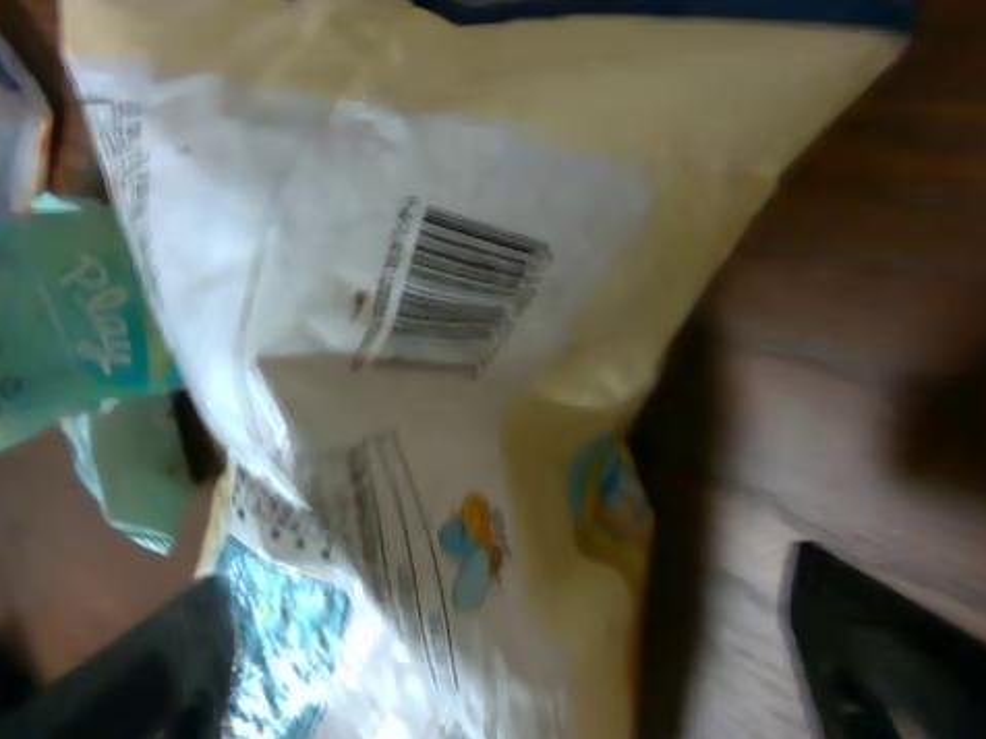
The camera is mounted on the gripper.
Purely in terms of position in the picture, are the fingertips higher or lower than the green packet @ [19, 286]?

lower

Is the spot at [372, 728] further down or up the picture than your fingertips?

down

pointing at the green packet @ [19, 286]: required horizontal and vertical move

left: 106 millimeters / up: 26 millimeters

